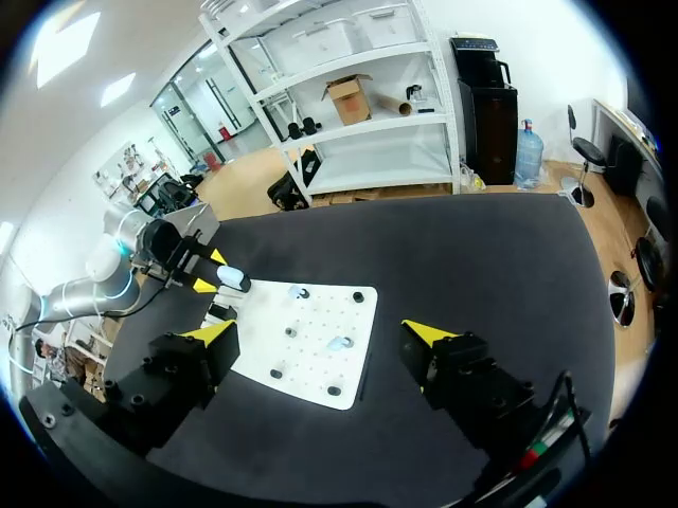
Input: does point (476, 228) exceed 0.2 m in distance from the camera
Output: yes
Input: Compute the depth of point (298, 380) in camera coordinates.
Output: around 0.24 m
Input: hey which is further back, point (229, 188) or point (255, 345)
Output: point (229, 188)
Input: Point (289, 163): less than 3 m from camera?
Output: yes
Input: In the actual world, point (154, 184) is how far from point (229, 188)?
Output: around 1.28 m
